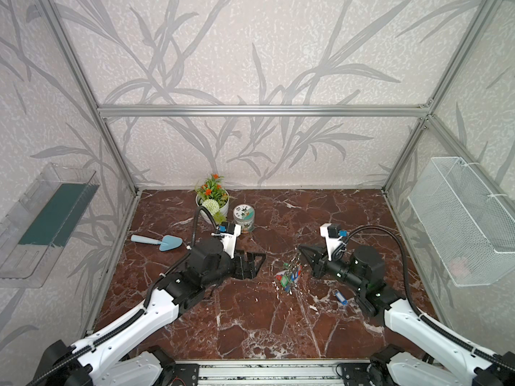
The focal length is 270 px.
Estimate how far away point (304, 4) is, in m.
0.75
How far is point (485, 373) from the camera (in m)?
0.41
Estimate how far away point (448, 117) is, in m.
0.92
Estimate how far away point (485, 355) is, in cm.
43.8
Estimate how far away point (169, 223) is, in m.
1.12
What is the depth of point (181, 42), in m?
0.82
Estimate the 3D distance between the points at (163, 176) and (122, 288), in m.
0.53
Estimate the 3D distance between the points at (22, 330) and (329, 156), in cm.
118.3
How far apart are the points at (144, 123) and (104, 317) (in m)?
0.71
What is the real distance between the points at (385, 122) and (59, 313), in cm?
130.6
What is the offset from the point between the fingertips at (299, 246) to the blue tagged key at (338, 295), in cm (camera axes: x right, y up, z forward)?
15.8, -18.3, 13.2
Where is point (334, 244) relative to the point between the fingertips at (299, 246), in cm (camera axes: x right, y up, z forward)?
7.4, 1.8, -9.4
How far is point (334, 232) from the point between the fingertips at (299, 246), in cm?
14.1
